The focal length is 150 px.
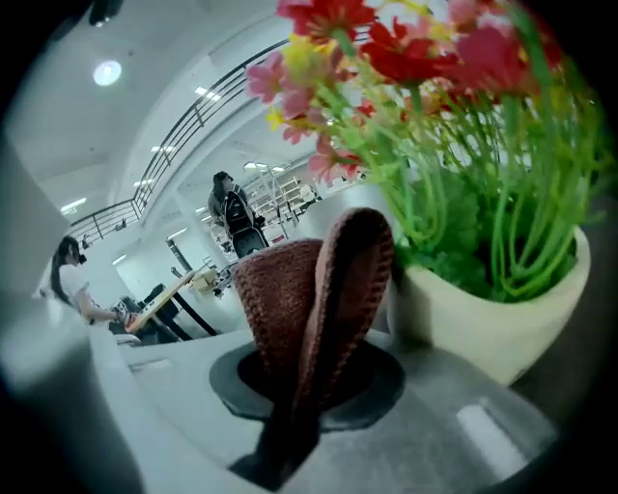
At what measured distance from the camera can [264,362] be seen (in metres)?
0.061

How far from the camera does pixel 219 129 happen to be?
5.998ft

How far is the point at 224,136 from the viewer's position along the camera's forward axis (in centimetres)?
188.8

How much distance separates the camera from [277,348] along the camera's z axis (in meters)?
0.063

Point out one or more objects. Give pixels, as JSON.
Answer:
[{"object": "cloth", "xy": [311, 288]}, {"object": "pot", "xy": [492, 323]}]

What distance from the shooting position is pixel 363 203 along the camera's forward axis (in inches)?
18.86

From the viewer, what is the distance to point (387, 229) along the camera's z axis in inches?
2.49
